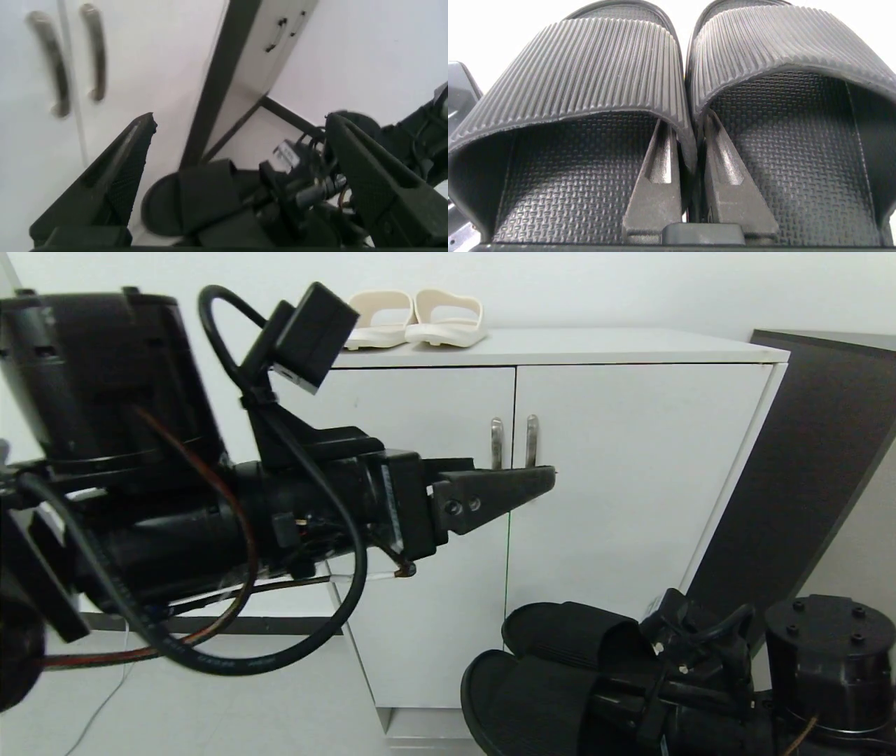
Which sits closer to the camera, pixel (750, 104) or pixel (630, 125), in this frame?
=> pixel (630, 125)
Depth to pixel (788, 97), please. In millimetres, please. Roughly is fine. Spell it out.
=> one hundred fifty-two millimetres
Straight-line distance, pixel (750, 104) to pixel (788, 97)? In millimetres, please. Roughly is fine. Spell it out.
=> thirty-one millimetres
